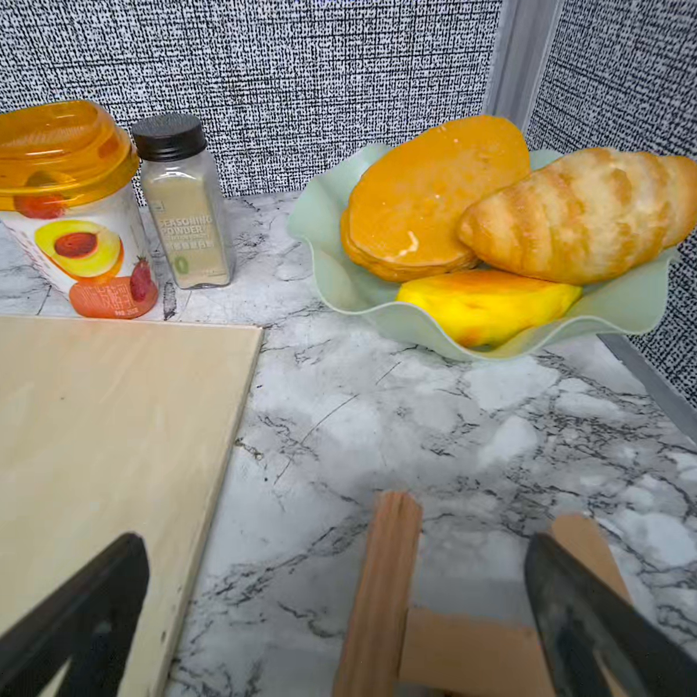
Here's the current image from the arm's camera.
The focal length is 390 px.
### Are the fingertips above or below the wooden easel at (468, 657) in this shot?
above

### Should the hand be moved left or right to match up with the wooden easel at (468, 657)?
right

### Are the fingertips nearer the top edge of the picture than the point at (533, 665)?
yes

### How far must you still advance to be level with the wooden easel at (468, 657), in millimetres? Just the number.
9

